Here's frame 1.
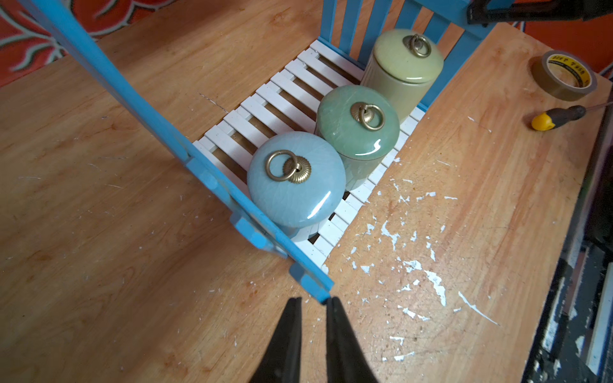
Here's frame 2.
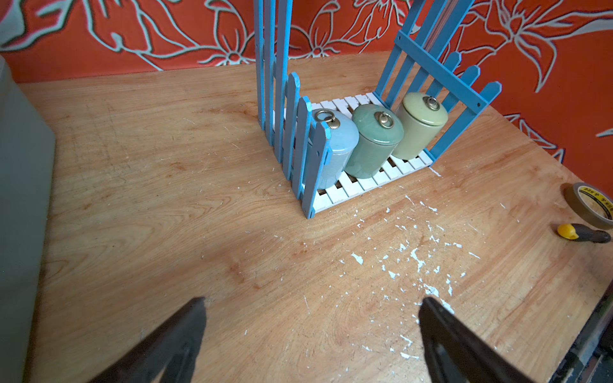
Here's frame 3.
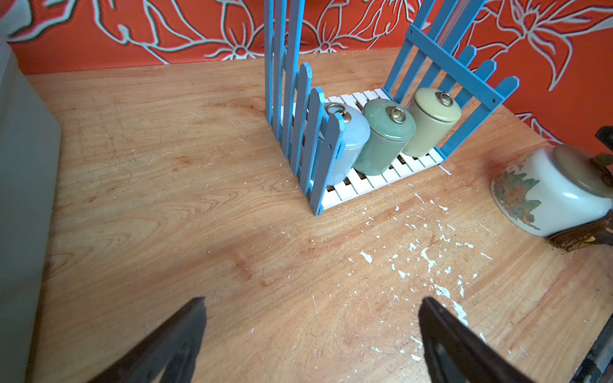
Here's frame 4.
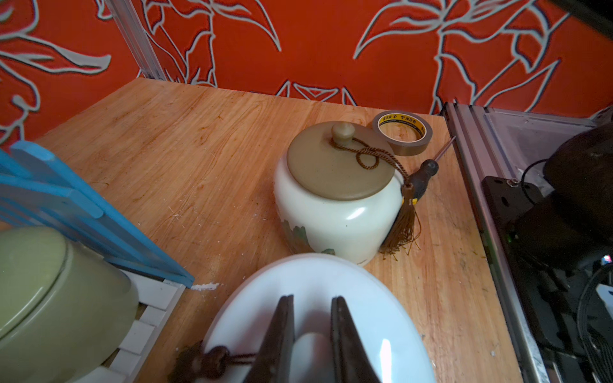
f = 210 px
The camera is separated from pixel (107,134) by 37.8 centimetres.
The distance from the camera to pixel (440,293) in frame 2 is 30.4 centimetres.
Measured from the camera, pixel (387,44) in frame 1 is 23.0 centimetres away.
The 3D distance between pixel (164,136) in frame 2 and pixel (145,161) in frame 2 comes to 5.3 centimetres.
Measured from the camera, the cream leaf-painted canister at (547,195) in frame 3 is 33.5 centimetres away.
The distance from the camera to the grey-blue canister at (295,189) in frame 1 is 15.9 centimetres.
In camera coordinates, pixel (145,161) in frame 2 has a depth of 32.6 centimetres.
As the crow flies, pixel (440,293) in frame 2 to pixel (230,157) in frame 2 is 37.2 centimetres.
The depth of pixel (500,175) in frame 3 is 41.2 centimetres.
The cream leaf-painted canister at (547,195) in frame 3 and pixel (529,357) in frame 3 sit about 22.0 centimetres from each other.
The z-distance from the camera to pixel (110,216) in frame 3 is 26.5 centimetres.
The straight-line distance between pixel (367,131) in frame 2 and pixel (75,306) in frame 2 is 38.1 centimetres.
